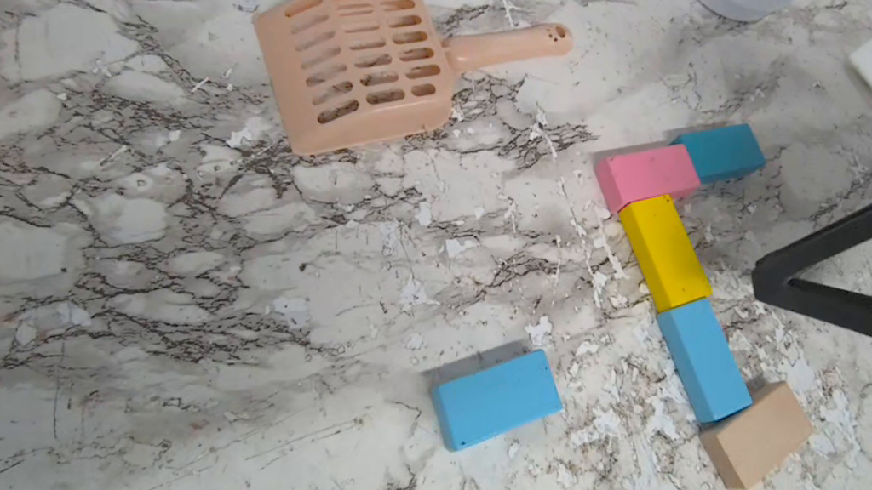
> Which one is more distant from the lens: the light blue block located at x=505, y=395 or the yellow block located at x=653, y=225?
The yellow block
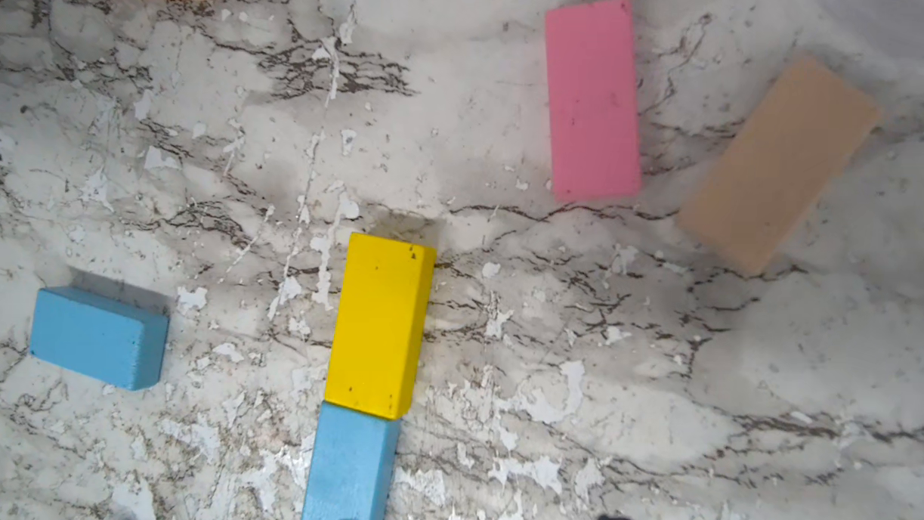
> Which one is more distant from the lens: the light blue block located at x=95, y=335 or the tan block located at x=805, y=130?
The light blue block
